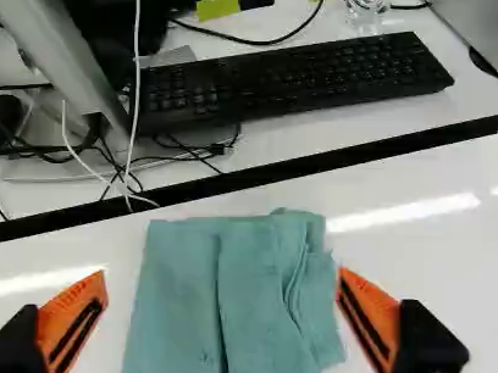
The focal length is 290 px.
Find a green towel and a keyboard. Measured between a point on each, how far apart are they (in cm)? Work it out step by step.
Green towel: at (231, 313), depth ≈ 29.0 cm
Keyboard: at (289, 78), depth ≈ 40.0 cm
Offset across the image ≈ 29.9 cm
Depth offset = 40.0 − 29.0 = 11.0 cm
Straight-line distance = √(offset across the image² + depth offset²) = √(29.9² + 11.0²) = 31.9 cm
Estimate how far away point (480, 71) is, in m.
0.41
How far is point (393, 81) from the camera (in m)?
0.39
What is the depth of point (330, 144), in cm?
38.7
